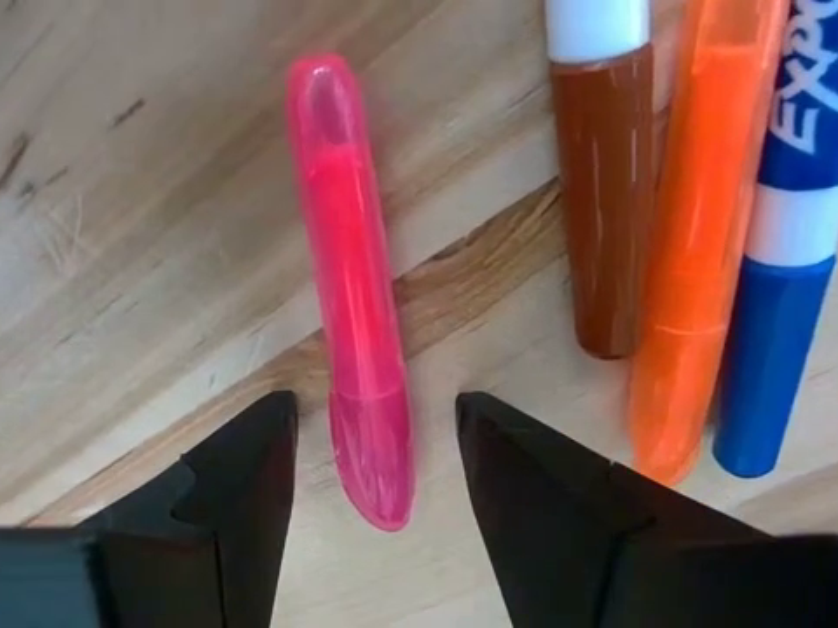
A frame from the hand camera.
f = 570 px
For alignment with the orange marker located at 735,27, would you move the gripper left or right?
I'm going with right.

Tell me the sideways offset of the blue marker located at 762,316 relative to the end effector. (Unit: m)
Roughly 0.05 meters to the right.

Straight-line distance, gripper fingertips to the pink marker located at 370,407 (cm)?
Around 2 centimeters, I'd say.

